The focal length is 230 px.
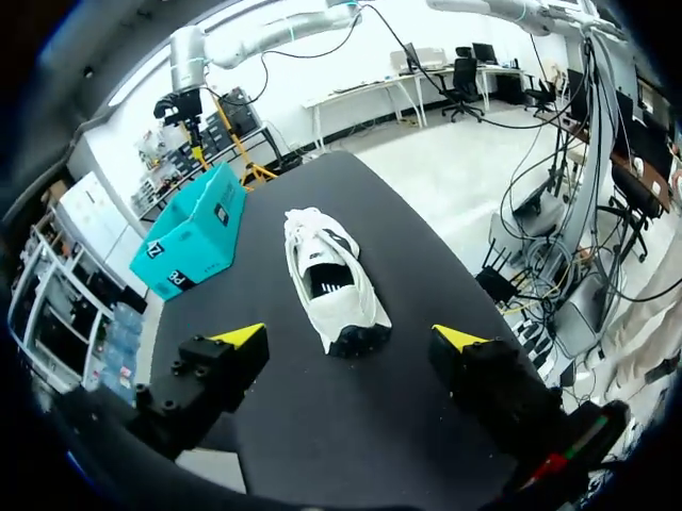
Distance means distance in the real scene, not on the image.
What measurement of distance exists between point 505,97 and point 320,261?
4.638m

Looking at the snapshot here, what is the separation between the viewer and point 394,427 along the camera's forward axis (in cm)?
18.7

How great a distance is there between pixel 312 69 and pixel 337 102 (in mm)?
631

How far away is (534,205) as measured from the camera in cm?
76.4

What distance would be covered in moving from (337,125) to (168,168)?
2.583m

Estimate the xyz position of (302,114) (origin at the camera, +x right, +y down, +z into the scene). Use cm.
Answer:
(-61.1, -187.2, 265.4)

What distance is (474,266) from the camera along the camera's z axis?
1.085 meters

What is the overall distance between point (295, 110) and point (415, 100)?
176.9 centimetres

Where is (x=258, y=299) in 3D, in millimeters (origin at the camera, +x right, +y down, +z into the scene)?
(-160, 91, 381)

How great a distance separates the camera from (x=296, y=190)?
2.067 ft

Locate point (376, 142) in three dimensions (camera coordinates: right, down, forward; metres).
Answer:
(0.392, -1.396, 2.655)

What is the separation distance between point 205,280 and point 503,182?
2.045 m

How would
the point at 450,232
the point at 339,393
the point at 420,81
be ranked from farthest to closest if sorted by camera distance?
the point at 420,81 → the point at 450,232 → the point at 339,393

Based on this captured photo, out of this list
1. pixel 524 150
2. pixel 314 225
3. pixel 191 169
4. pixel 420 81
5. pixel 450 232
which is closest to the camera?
pixel 314 225

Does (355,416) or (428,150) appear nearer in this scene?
(355,416)

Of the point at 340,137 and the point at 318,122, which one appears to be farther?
the point at 340,137

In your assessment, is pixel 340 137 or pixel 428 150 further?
pixel 340 137

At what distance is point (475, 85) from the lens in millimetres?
2024

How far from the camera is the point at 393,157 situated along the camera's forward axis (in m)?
2.247

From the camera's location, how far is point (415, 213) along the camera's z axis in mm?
410

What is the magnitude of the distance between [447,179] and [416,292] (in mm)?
1740

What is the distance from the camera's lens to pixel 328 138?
3.055 metres

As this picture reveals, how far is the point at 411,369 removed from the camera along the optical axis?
230mm
